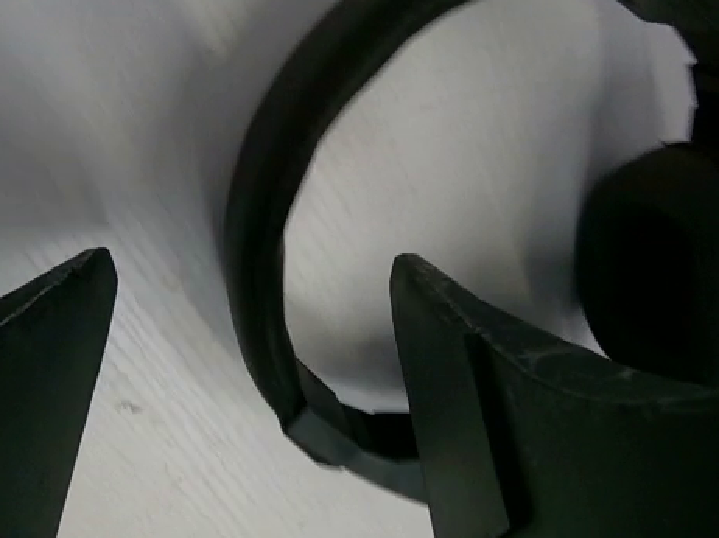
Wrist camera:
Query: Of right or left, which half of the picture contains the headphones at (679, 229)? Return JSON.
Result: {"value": "right"}
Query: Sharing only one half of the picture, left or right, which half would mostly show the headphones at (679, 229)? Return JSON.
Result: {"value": "right"}
